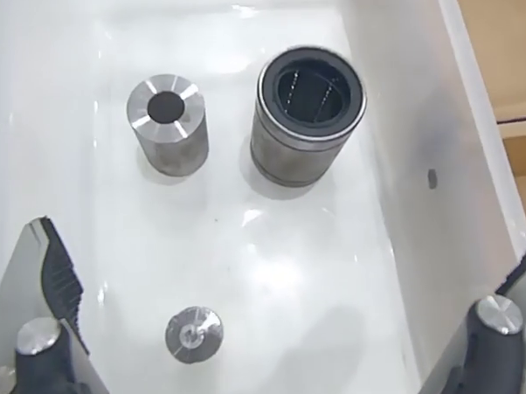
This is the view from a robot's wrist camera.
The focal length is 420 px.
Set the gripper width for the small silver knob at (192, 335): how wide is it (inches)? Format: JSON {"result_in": 1}
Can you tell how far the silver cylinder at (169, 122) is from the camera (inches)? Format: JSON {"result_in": 8}
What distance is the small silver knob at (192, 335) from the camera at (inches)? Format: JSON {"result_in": 7}
